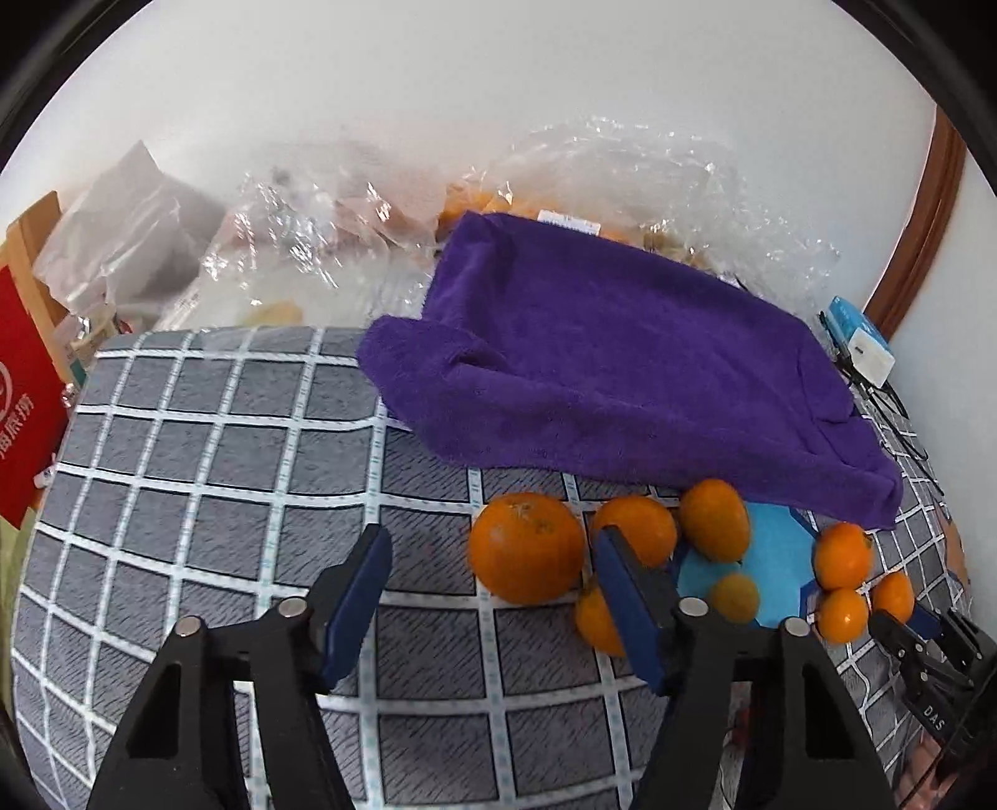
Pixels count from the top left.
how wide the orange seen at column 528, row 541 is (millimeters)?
40 mm
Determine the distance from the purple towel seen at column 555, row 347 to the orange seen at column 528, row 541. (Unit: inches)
Estimated: 5.2 in.
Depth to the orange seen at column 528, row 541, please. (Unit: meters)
Close to 0.119 m.
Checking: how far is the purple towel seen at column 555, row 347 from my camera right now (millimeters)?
That's 218 mm.
